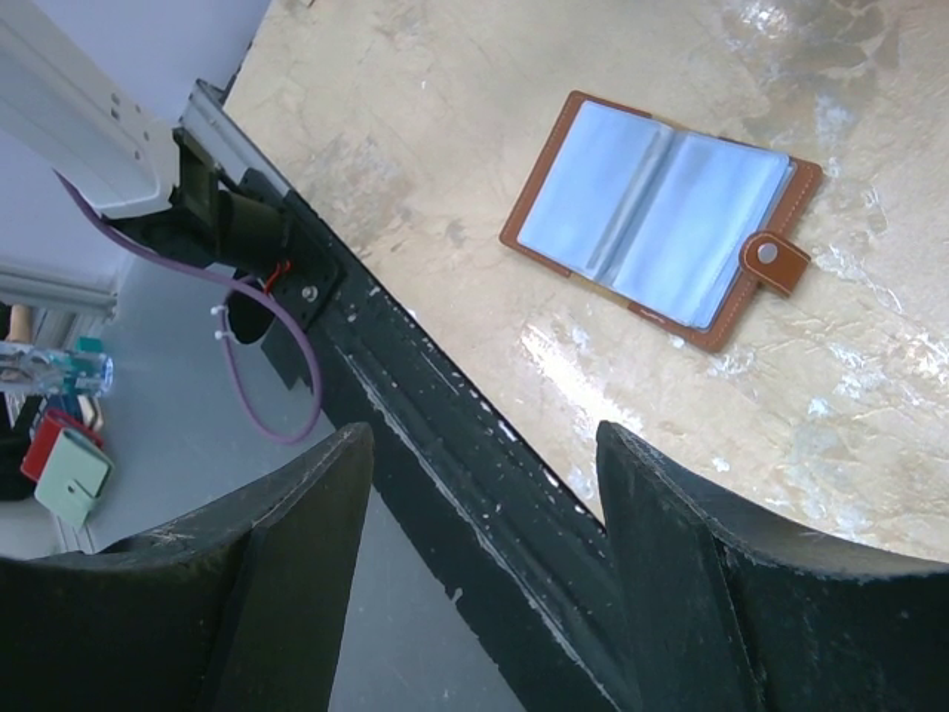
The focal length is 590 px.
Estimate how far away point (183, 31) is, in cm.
63.6
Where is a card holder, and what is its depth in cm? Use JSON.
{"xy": [663, 214], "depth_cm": 31.8}
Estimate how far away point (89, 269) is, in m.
0.73
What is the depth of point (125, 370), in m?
0.70
